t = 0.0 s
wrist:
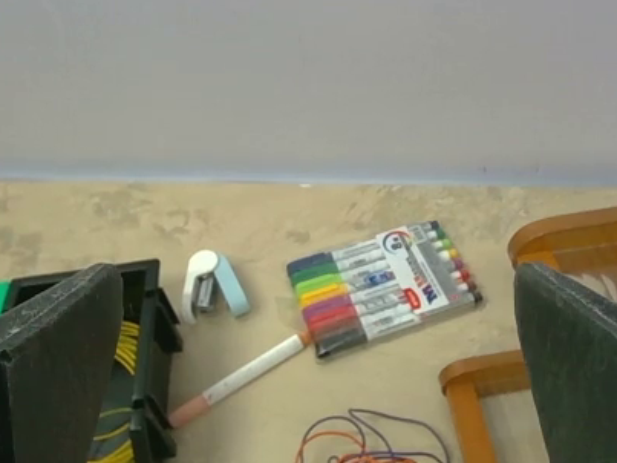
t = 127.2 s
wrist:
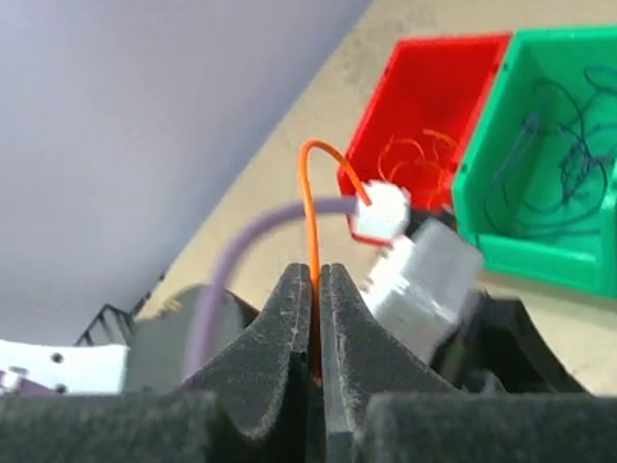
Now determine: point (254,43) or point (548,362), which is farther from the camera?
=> point (254,43)
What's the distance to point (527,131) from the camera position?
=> 51.8 cm
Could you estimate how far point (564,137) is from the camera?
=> 52.4 cm
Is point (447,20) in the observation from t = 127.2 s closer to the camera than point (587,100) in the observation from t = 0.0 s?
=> no
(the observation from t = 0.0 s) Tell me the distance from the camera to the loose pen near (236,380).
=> 52.1 cm
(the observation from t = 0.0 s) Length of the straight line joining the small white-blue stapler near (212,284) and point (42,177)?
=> 28.7 cm
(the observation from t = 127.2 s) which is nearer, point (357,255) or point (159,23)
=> point (357,255)
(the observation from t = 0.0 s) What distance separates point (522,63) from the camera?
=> 53.6 cm
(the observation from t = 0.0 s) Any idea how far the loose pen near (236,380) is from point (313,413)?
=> 6.5 cm
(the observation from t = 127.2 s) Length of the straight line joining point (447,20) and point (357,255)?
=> 27.0 cm
